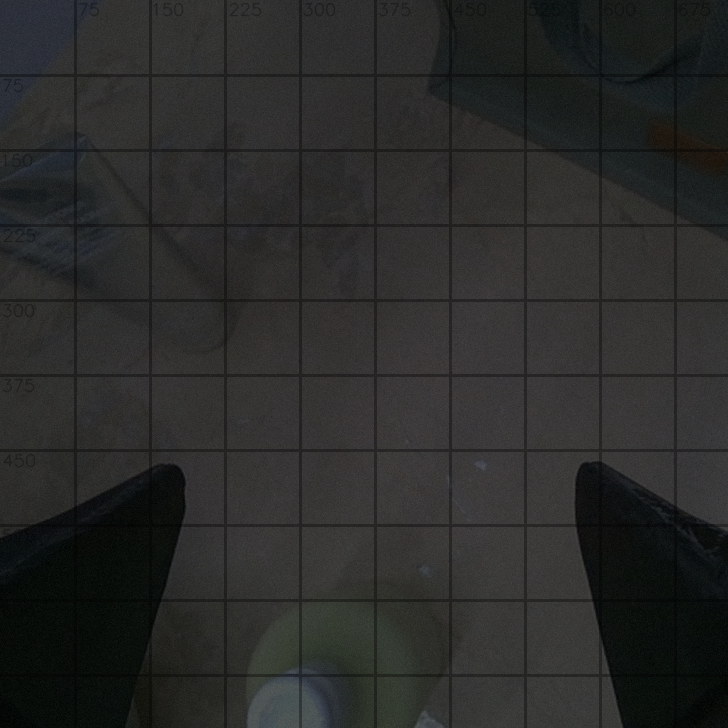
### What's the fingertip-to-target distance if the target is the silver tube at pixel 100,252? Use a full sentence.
The silver tube at pixel 100,252 is located 0.242 m from the end effector's fingertips.

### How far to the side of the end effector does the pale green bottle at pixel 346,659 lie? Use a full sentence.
The horizontal offset in the image from the tool tip to the pale green bottle at pixel 346,659 is 0.019 m to the left.

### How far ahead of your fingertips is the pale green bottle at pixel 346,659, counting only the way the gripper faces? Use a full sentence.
The pale green bottle at pixel 346,659 lies ahead of the gripper tips, along the gripper axis, by 0.012 m.

